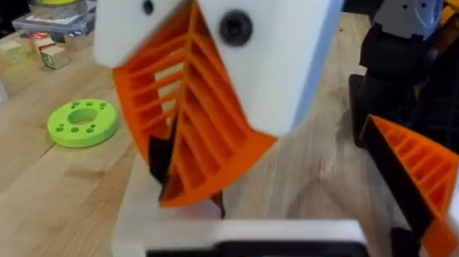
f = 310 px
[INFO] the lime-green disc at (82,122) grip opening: 0.087 m
